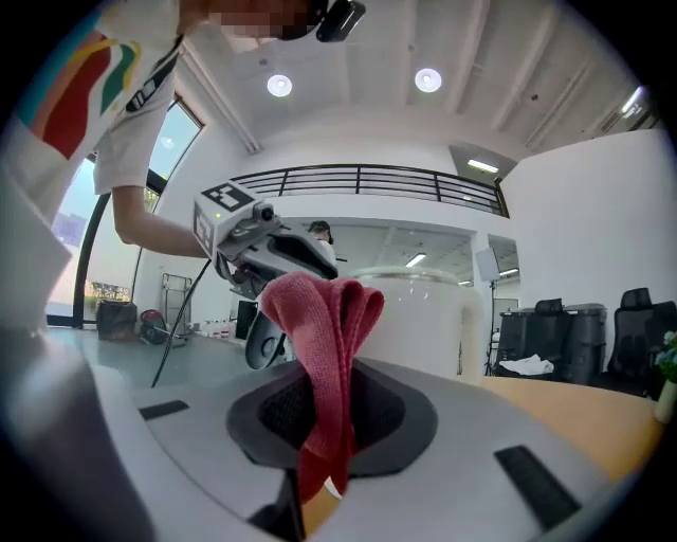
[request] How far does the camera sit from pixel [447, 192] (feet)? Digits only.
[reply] 8.3
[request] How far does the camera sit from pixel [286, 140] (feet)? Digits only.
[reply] 11.1
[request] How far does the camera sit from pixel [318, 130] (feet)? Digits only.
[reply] 10.3
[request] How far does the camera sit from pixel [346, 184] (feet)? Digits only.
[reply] 9.3
